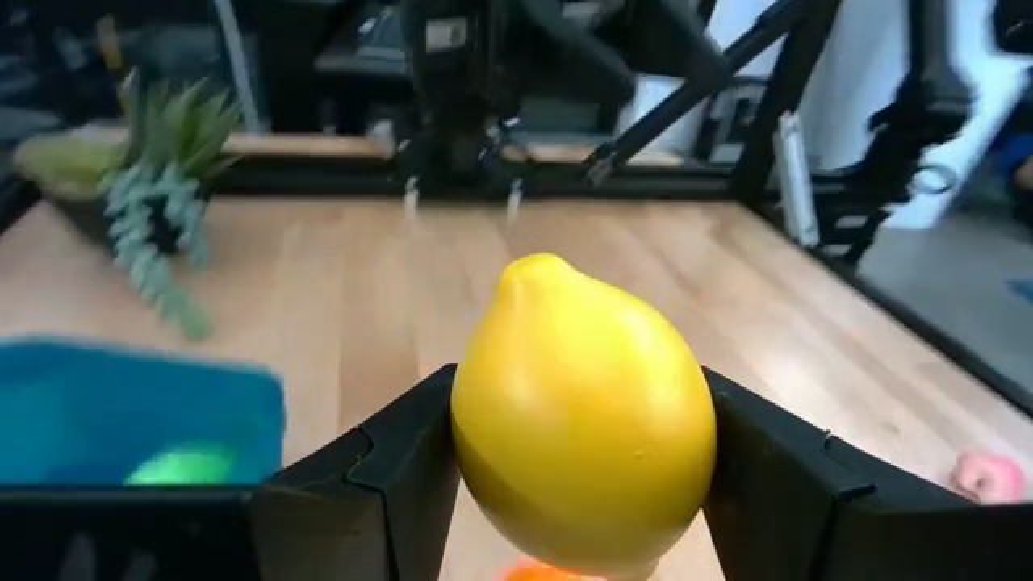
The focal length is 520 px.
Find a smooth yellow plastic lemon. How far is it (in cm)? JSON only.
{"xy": [586, 434], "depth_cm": 6.9}
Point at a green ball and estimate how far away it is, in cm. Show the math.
Pixel: (191, 465)
Edge pixels: (141, 465), (233, 465)
Apparent size = 233 - 141 = 92 px
Physical size: about 3.4 cm
Distance from the camera = focal length * physical size / apparent size = 520 * 3.4 / 92 = 19.2 cm
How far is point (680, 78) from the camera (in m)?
0.260
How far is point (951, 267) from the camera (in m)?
2.378
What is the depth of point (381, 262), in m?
0.429
